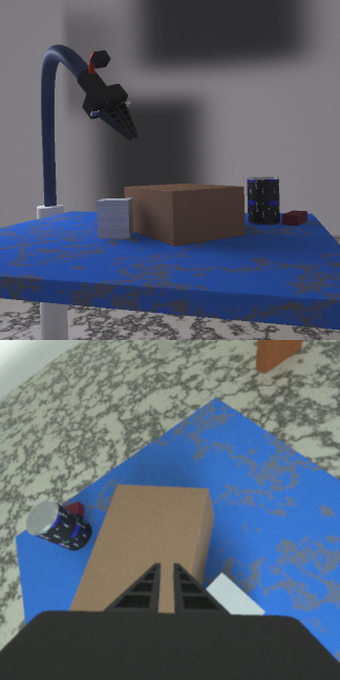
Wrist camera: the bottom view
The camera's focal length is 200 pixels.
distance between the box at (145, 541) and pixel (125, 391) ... 2564 millimeters
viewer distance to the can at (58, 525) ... 366 millimeters
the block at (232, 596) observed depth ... 247 millimeters
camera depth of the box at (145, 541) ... 294 millimeters
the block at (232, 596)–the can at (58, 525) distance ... 320 millimeters
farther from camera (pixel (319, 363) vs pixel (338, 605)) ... pixel (319, 363)
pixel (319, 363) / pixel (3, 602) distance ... 3147 millimeters
